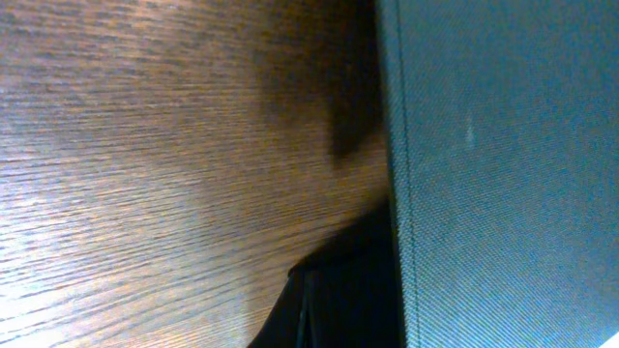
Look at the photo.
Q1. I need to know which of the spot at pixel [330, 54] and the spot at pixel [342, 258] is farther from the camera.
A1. the spot at pixel [342, 258]

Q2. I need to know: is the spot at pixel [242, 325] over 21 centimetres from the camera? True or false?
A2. false

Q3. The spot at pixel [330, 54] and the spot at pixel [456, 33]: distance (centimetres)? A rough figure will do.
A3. 4 centimetres

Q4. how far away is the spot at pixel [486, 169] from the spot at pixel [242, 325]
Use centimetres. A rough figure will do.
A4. 13 centimetres

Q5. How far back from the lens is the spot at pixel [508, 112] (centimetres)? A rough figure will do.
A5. 8 centimetres

